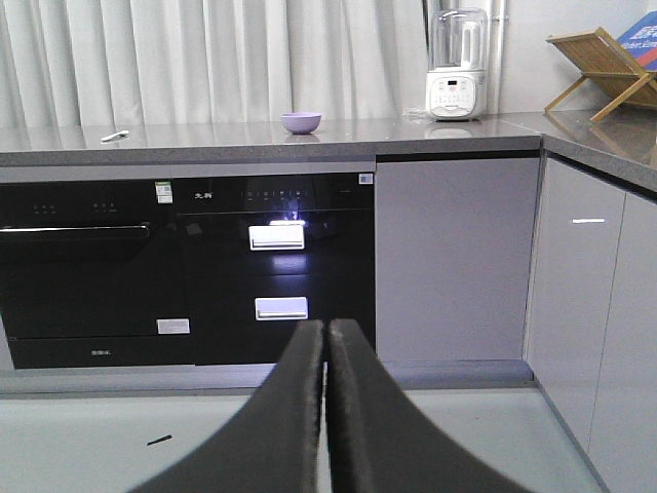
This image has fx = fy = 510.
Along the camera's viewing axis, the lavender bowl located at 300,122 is 1.55 m out.
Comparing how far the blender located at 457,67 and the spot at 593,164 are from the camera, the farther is the blender located at 457,67.
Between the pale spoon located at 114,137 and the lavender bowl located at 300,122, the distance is 0.62 m.
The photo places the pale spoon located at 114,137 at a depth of 1.66 m.
